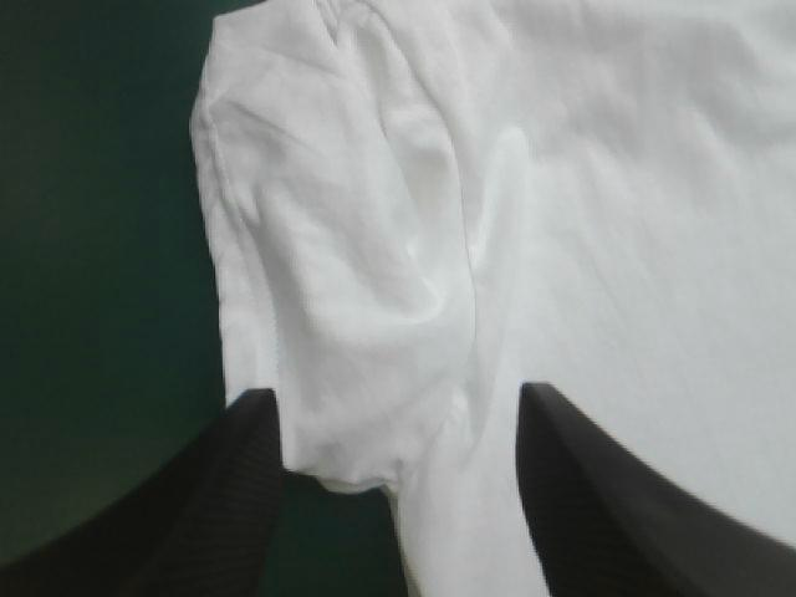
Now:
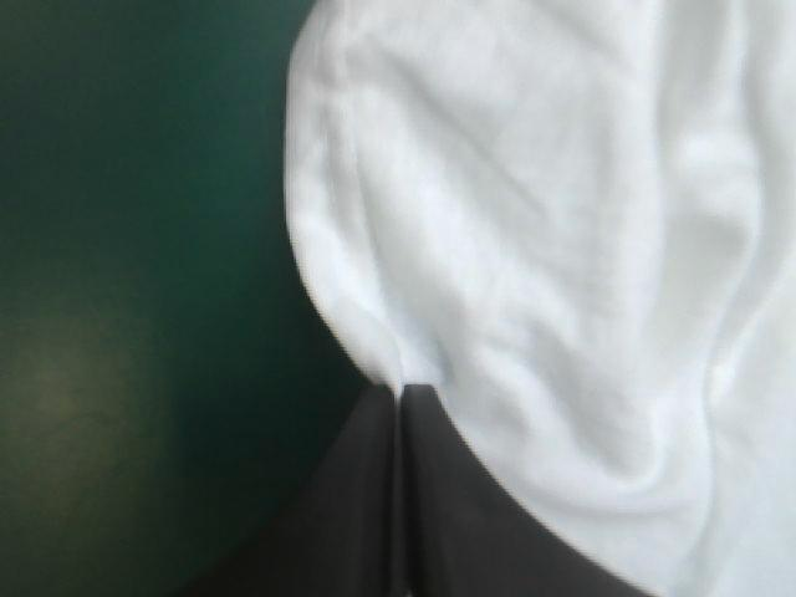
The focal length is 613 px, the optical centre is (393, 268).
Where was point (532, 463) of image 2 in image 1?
[353, 316]
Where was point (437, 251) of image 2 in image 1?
[272, 199]
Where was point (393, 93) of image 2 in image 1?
[236, 119]
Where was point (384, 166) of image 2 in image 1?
[235, 158]
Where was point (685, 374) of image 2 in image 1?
[451, 252]
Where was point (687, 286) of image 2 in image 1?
[441, 199]
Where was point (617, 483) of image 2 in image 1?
[412, 322]
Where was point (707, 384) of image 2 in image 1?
[468, 257]
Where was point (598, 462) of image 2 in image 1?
[397, 310]
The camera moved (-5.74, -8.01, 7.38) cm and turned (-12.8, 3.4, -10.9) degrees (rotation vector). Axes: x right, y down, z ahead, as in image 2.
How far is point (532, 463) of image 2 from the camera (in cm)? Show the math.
In image 1: (353, 316)
Lens distortion: small
Corrected for the turn = (353, 316) rotated by (12.8, -3.4, 10.9) degrees = (320, 167)
Parallax in y = 167 - 463 = -296 px
Pixels from centre = 167 - 268 = -101 px
Depth = (focal length * move down - pixels from centre * move ahead) / parallax = (613 * (-8.01) - (-101) * 7.38) / (-296) = (-4910.13 - (-745.38)) / (-296) = -4164.75 / (-296) = 14.1 cm
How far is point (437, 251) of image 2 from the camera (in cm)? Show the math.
In image 1: (272, 199)
Lens distortion: small
Corrected for the turn = (272, 199) rotated by (12.8, -3.4, 10.9) degrees = (256, 26)
Parallax in y = 26 - 251 = -225 px
Pixels from centre = 26 - 268 = -242 px
Depth = (focal length * move down - pixels from centre * move ahead) / parallax = (613 * (-8.01) - (-242) * 7.38) / (-225) = (-4910.13 - (-1785.96)) / (-225) = -3124.17 / (-225) = 13.9 cm
